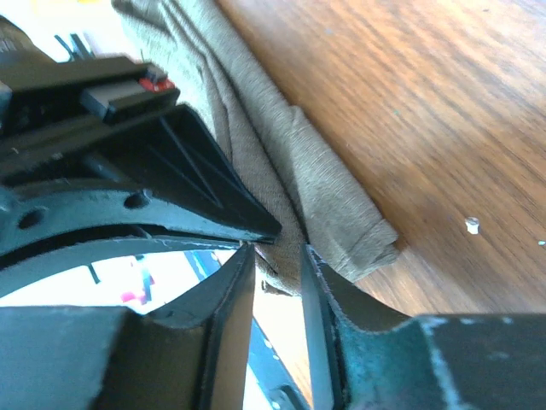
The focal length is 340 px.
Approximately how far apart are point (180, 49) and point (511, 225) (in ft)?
0.652

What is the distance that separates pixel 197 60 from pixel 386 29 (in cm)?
11.9

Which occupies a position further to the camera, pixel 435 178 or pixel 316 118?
pixel 316 118

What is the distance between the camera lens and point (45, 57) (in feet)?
0.394

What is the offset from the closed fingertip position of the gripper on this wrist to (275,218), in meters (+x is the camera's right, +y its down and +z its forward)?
(-0.001, -0.014, 0.028)

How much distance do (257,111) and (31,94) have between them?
9.9cm

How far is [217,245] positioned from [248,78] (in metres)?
0.086

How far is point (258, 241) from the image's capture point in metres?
0.170

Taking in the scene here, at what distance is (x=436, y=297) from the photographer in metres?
0.147

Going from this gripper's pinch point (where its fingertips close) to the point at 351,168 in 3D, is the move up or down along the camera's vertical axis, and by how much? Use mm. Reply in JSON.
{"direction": "up", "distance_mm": 37}

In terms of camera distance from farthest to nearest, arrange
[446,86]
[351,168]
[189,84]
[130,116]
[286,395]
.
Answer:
[286,395], [189,84], [351,168], [130,116], [446,86]

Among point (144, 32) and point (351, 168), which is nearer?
point (351, 168)

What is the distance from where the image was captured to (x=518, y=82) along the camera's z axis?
3.61 inches

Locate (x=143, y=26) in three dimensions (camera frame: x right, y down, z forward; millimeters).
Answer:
(-91, -123, 223)

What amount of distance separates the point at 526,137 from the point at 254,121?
0.400ft

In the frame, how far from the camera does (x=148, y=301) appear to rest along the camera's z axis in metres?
1.109

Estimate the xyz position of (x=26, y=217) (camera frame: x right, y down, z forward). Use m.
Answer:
(-0.069, 0.002, 0.090)

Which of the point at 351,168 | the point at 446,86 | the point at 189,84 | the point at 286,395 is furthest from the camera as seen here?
the point at 286,395

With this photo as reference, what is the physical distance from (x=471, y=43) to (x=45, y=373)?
0.121m

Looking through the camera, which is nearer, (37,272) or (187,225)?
(37,272)

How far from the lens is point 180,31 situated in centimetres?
20.0

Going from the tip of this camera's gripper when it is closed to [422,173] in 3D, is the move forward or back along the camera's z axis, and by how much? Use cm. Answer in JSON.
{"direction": "back", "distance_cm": 2.2}

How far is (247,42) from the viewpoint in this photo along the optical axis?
183 mm

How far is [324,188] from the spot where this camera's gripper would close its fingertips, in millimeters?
36

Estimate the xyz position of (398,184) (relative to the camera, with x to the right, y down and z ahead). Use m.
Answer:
(0.049, -0.011, 0.139)

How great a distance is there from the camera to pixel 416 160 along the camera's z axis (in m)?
0.128

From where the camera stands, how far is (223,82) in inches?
7.24
